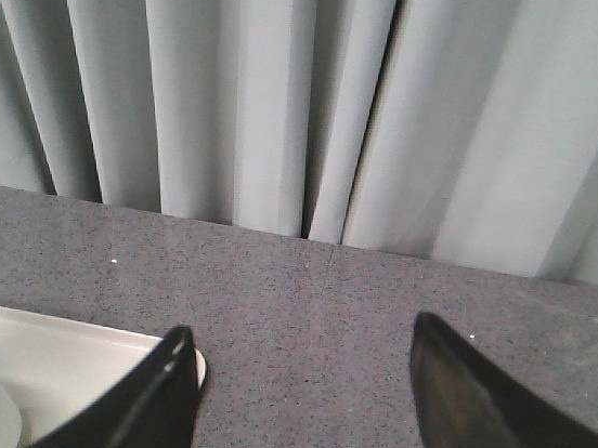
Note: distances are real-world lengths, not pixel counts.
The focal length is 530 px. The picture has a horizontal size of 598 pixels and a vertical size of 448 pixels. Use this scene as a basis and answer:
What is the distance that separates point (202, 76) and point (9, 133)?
0.892ft

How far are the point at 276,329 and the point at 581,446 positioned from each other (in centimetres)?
49.3

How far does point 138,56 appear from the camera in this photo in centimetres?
61.5

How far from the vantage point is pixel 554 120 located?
0.542 metres

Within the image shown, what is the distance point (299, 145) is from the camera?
60.1cm

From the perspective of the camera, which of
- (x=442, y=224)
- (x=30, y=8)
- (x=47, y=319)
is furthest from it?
(x=442, y=224)

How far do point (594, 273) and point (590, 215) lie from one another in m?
0.099

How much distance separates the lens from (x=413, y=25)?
0.496m

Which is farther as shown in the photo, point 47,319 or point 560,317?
point 560,317

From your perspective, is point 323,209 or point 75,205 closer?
point 323,209

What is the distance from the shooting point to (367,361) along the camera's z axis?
1.718ft

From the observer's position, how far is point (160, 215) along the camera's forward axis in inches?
27.16

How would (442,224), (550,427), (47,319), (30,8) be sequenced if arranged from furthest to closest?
1. (442,224)
2. (30,8)
3. (47,319)
4. (550,427)

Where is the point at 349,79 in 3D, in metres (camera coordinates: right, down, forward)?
(0.051, -0.146, 0.536)

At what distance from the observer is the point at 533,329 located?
0.574 meters

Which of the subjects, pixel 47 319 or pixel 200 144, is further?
pixel 200 144

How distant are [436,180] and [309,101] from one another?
0.589 feet

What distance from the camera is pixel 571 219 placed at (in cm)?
59.5

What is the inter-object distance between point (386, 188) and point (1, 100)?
47.5cm

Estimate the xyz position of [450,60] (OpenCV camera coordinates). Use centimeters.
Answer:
(14.9, -16.2, 52.7)

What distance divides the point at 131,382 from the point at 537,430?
0.061 m

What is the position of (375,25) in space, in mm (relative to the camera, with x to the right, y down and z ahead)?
(72, -187, 500)

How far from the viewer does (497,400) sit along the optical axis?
0.078 meters
